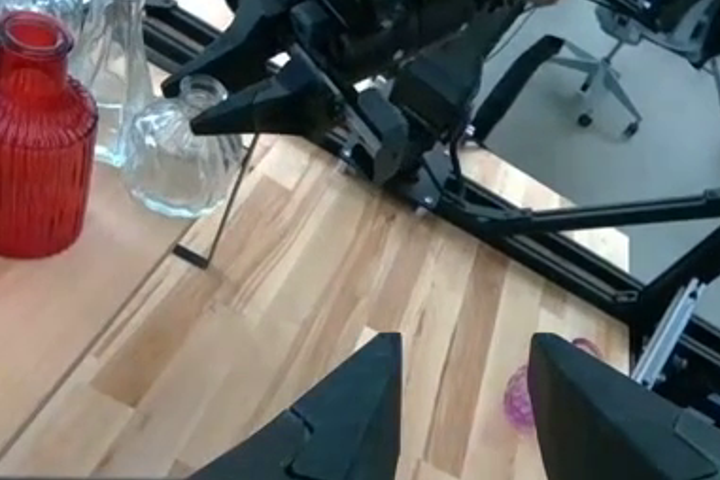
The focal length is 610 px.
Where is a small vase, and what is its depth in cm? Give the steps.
Position in the image: (182, 165)
Opposite edges: (145, 109), (226, 190)
Size in pixels = √((226 − 145)² + (190 − 109)²) = 115 px
True size ≈ 7.5 cm
Depth = focal length × true size ÷ size in pixels = 610 × 7.5 ÷ 115 = 39.8 cm
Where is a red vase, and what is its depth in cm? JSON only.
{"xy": [27, 108], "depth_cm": 27.8}
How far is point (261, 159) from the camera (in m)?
0.671
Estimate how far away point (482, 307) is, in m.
0.688
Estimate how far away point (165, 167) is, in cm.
37.8
